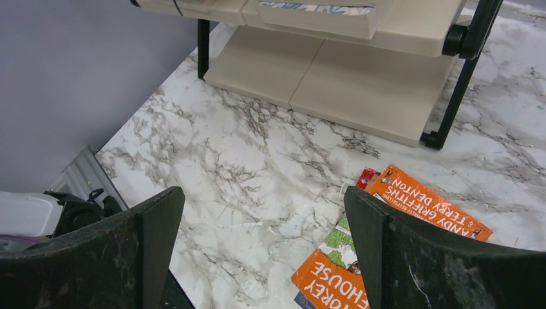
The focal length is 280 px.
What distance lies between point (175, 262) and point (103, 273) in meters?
0.466

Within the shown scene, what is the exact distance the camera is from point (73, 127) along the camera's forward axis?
0.670m

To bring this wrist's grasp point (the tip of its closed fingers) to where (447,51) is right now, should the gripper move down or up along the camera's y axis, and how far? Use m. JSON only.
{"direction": "up", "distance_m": 0.111}

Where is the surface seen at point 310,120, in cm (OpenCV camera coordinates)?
(6.5, -6.7, 51.8)

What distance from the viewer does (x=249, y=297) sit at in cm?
42.8

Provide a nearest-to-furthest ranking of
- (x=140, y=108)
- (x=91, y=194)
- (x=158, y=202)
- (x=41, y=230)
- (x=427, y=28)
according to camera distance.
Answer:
1. (x=158, y=202)
2. (x=427, y=28)
3. (x=41, y=230)
4. (x=91, y=194)
5. (x=140, y=108)

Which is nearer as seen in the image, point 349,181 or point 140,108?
point 349,181

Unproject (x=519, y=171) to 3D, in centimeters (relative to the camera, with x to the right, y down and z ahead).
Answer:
(33.0, 2.0, 37.2)

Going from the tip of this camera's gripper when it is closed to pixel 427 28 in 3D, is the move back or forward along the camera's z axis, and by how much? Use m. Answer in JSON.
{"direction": "forward", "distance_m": 0.091}

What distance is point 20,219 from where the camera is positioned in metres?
0.393

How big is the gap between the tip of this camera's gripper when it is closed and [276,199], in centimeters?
33.4

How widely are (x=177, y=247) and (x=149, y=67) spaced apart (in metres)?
0.472

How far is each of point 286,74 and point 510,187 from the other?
0.399 metres

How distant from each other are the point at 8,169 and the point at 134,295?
0.767 m

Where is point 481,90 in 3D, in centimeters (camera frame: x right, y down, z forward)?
(32.4, -10.3, 43.2)

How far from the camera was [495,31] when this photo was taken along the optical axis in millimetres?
464

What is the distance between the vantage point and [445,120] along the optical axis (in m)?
0.387

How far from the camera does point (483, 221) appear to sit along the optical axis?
0.364m

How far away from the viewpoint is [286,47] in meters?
0.576

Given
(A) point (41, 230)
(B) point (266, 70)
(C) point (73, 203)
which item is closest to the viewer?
(A) point (41, 230)

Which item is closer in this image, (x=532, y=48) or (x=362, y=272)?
(x=362, y=272)

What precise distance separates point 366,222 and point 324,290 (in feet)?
0.834

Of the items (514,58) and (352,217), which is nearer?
(352,217)

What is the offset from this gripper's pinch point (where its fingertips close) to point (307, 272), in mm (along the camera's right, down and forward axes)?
(47, 125, 194)

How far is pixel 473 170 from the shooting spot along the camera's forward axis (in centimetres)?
39.1

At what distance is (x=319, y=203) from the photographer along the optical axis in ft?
1.475

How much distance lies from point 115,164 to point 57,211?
0.775ft
